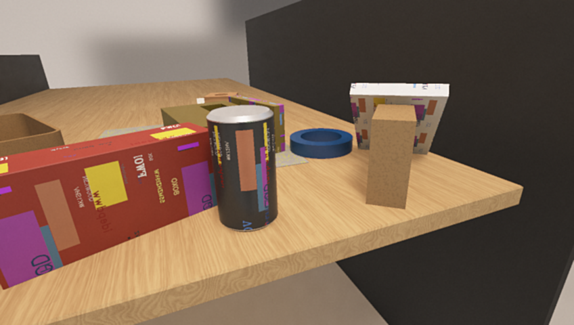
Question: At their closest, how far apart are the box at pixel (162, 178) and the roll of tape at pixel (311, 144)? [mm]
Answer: 187

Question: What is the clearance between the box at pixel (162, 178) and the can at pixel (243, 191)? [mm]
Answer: 17

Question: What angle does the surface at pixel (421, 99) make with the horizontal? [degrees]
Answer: 44

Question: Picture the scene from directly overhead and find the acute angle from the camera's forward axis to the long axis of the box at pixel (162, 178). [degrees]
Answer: 48

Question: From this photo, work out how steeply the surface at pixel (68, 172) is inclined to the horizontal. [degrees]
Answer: 90

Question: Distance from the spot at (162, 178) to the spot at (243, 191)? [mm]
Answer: 90

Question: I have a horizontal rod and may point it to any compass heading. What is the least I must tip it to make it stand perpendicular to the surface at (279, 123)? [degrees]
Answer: 0

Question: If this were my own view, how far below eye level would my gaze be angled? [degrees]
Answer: 21

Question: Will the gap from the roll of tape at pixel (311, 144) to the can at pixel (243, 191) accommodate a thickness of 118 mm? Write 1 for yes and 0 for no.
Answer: 1

